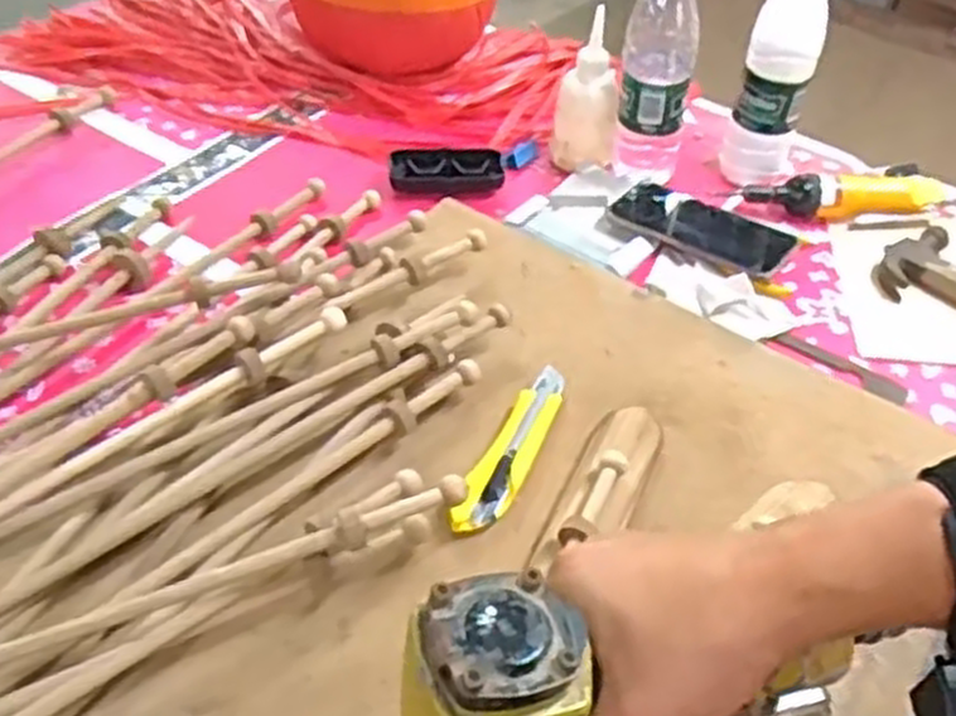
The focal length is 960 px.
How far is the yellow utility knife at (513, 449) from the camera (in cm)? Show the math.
Edges: (561, 374), (457, 534)
True size across the view ≈ 13.3 cm
Apparent size = √((561 - 457)² + (534 - 374)²) = 191 px
Depth = focal length · true size / apparent size = 960 · 13.3 / 191 = 66.8 cm
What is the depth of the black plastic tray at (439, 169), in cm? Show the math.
Edges: (388, 172), (504, 172)
True size across the view ≈ 11.0 cm
Apparent size = 504 - 388 = 116 px
Depth = focal length · true size / apparent size = 960 · 11.0 / 116 = 91.0 cm
